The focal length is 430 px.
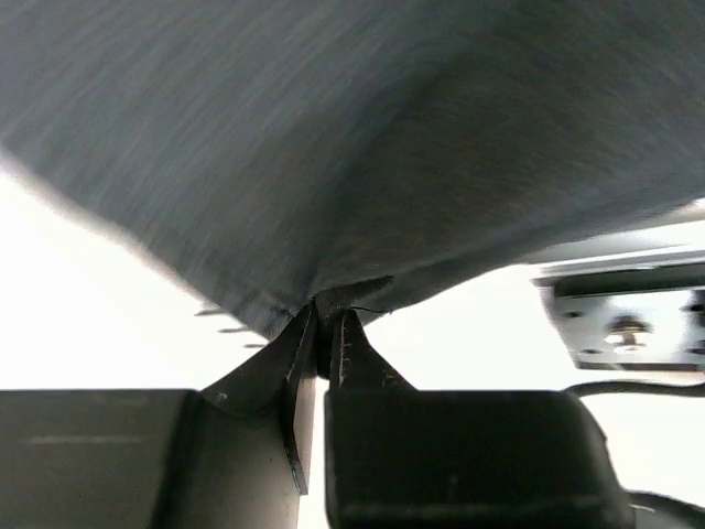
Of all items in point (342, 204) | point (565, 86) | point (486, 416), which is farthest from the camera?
point (342, 204)

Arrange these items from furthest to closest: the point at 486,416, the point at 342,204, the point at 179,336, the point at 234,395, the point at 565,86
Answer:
the point at 179,336
the point at 342,204
the point at 565,86
the point at 234,395
the point at 486,416

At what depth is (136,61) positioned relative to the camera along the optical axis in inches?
4.94

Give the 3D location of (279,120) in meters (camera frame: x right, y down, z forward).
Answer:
(-0.019, -0.046, 0.134)

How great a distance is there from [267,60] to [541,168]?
3.39 inches

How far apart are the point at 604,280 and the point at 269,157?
0.445 feet

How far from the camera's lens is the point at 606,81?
106mm

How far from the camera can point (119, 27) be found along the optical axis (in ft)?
0.386

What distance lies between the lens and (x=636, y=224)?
13.7 cm

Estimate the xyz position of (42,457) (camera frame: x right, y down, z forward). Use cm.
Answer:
(-2.2, 1.4, 3.1)

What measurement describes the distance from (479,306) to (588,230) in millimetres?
79

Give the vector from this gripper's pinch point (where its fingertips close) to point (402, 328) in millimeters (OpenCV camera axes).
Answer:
(40, 19, 94)

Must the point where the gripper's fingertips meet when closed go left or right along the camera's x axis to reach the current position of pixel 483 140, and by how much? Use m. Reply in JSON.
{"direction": "right", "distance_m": 0.048}

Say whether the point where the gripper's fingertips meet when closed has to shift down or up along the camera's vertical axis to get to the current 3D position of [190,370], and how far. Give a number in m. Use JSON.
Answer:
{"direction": "down", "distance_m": 0.055}

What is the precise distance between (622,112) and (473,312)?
0.121m

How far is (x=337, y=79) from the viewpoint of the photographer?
0.402ft

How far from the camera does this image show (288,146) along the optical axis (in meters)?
0.140

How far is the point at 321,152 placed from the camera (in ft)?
0.465

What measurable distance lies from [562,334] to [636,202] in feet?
0.332

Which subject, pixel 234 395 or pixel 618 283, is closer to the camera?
pixel 234 395

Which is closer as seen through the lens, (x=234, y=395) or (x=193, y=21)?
(x=234, y=395)

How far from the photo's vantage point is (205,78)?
12.8 cm

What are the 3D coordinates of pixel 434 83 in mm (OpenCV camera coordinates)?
(26, -52, 121)

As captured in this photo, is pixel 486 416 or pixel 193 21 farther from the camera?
pixel 193 21

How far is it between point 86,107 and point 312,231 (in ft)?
0.281

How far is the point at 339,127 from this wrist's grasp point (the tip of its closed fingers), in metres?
0.062

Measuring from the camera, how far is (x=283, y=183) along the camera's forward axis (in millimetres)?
152
